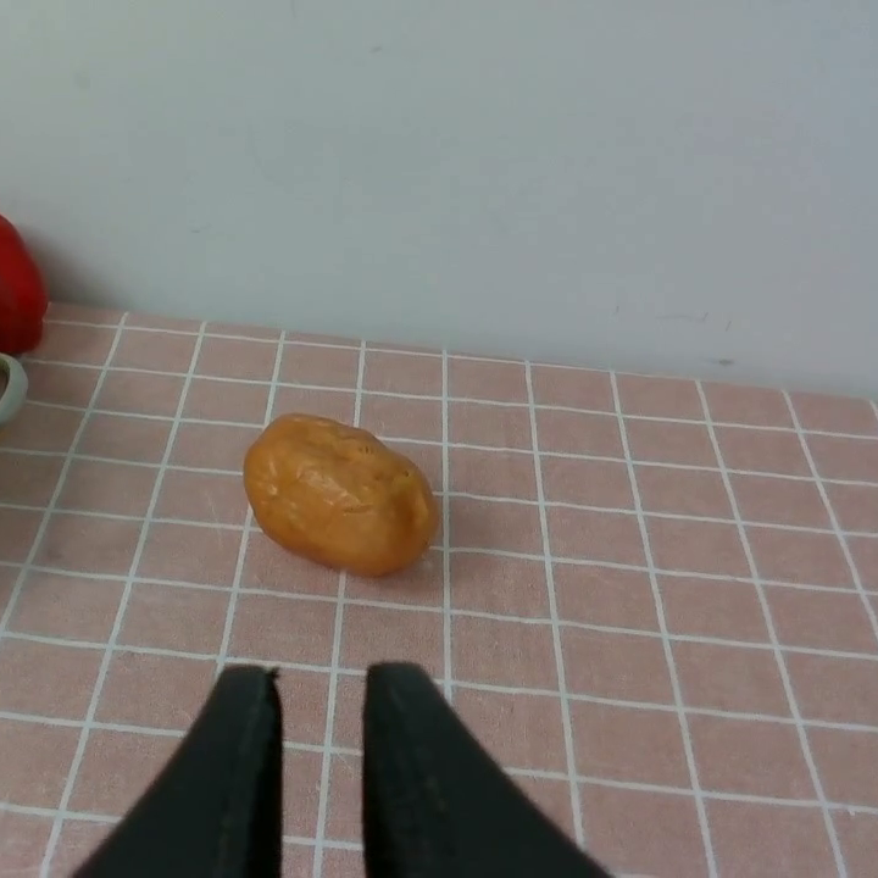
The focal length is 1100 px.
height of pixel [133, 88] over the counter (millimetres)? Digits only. 137
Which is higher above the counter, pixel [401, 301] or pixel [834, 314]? pixel [834, 314]
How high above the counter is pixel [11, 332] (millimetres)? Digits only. 21
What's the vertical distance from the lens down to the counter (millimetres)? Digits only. 377
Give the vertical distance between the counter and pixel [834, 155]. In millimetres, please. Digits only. 137
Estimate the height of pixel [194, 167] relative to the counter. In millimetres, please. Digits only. 95
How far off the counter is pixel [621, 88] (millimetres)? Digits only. 160
